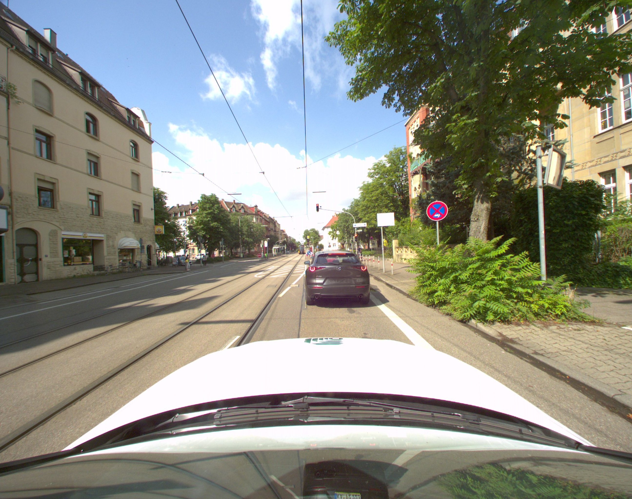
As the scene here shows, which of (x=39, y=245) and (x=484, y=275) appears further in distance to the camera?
(x=39, y=245)

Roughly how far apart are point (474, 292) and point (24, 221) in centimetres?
2487

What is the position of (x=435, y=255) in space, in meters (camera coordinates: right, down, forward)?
(3.11, 0.20, 6.39)

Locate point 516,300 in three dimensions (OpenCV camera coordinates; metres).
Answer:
(4.05, 1.06, 4.87)

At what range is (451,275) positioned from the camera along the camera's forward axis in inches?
219

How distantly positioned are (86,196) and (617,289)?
3119 centimetres

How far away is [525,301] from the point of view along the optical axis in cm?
481

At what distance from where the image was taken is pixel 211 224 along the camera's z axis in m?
44.2

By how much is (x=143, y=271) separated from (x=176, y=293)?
61.0 ft

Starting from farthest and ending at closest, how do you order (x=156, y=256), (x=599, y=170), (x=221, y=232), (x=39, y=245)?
(x=221, y=232), (x=156, y=256), (x=39, y=245), (x=599, y=170)

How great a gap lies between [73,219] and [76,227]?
0.72 metres

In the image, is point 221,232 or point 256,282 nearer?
point 256,282

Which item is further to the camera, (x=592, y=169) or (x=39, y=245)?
(x=39, y=245)

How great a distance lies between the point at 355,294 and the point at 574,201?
6.82 metres

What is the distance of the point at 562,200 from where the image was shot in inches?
266

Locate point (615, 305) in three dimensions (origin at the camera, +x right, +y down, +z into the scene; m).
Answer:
(6.18, 1.19, 4.96)

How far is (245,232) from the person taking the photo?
2472 inches

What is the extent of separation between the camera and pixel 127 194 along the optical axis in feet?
80.3

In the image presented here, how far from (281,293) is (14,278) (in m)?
18.6

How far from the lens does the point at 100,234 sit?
20981 millimetres

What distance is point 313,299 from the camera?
6.05m

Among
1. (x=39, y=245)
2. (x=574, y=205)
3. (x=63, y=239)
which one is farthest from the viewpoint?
(x=63, y=239)

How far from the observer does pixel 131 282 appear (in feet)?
55.2
